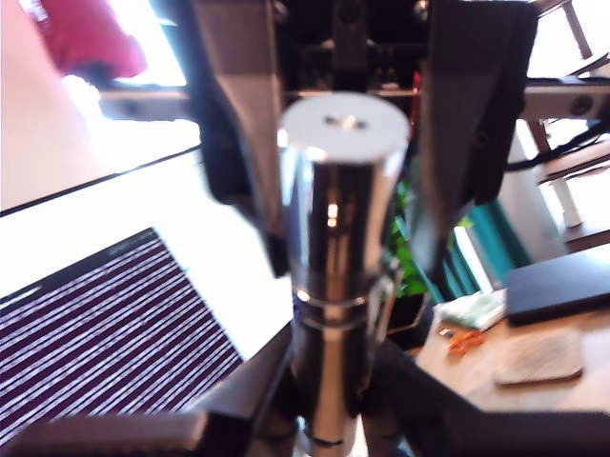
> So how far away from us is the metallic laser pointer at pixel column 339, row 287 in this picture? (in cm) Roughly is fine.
7cm
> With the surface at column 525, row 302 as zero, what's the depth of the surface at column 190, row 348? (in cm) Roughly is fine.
-21cm
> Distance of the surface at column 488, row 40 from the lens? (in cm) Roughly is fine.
11cm
